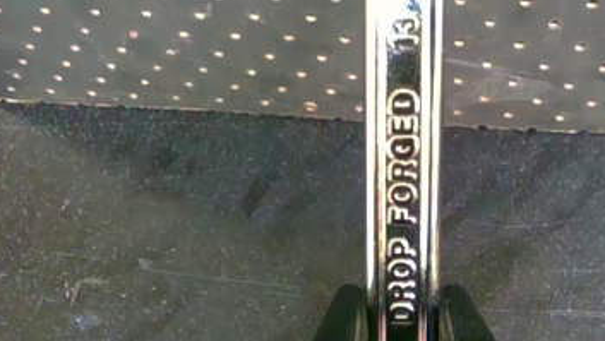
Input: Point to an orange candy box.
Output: Not visible
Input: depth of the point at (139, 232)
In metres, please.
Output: About 0.310 m
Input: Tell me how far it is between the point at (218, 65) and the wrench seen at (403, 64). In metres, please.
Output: About 0.225 m
